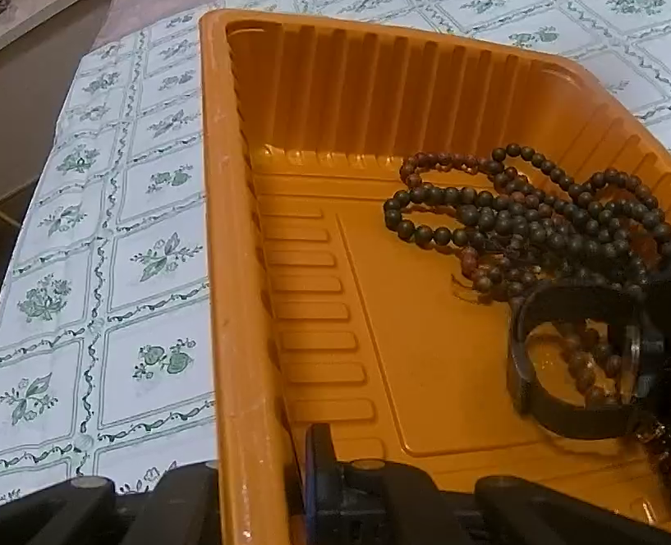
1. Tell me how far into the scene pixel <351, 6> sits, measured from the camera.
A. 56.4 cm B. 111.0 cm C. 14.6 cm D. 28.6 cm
A.
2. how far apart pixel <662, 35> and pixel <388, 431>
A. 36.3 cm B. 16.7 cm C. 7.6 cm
A.
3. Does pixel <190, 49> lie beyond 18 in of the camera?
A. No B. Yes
B.
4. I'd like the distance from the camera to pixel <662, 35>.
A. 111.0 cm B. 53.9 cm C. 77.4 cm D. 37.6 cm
D.
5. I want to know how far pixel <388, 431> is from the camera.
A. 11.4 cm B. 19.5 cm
B.
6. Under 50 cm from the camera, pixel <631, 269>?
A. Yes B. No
A.
